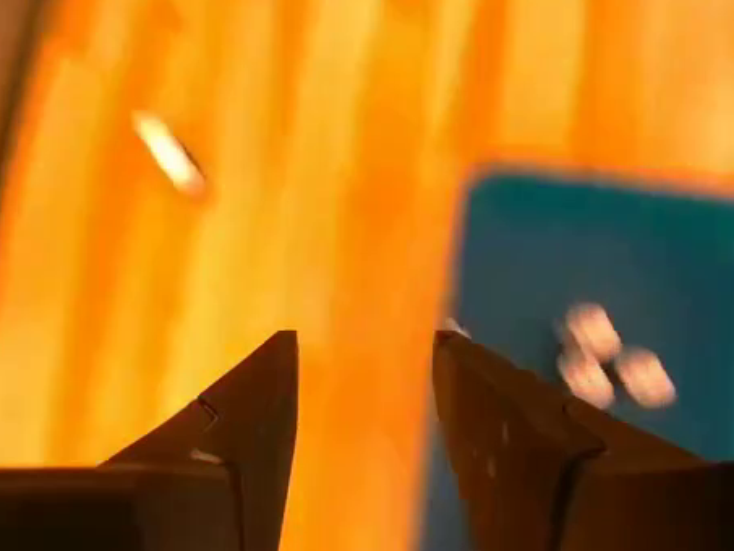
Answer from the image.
[request] Tell me how far into the scene the spot at <634, 451> sits, measured from the camera.
(A) 13 mm
(B) 139 mm
(C) 64 mm
(D) 29 mm
[reply] (C)
[request] Estimate the distance from the camera to the spot at <70, 318>.
(A) 538 mm
(B) 195 mm
(C) 324 mm
[reply] (C)
[request] Tell me the distance from the camera to the spot at <321, 399>.
(A) 312 mm
(B) 530 mm
[reply] (A)
[request] Tell me if the spot at <342, 263> is nearer to the camera than 600 mm.
(A) Yes
(B) No
[reply] (A)
[request] Could you figure out which of the spot at <0, 141> and the spot at <256, 451> is farther away?
(A) the spot at <256, 451>
(B) the spot at <0, 141>
[reply] (B)
[request] Give me the range from the camera to the spot at <650, 222>.
(A) 185 mm
(B) 108 mm
(C) 549 mm
(D) 319 mm
[reply] (D)
